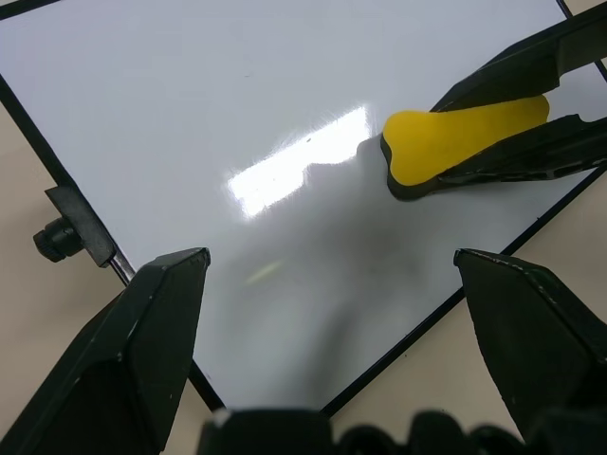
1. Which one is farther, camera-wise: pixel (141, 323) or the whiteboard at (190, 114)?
the whiteboard at (190, 114)
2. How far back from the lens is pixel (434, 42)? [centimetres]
18.0 cm or so.
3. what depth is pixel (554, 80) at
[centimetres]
Maybe 14.1 cm.
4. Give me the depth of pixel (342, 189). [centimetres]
15.5 cm, roughly.
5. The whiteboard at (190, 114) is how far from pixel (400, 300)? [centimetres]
Around 10.8 cm, point to point.
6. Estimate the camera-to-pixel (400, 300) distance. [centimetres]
Somewhere near 15.0 cm.
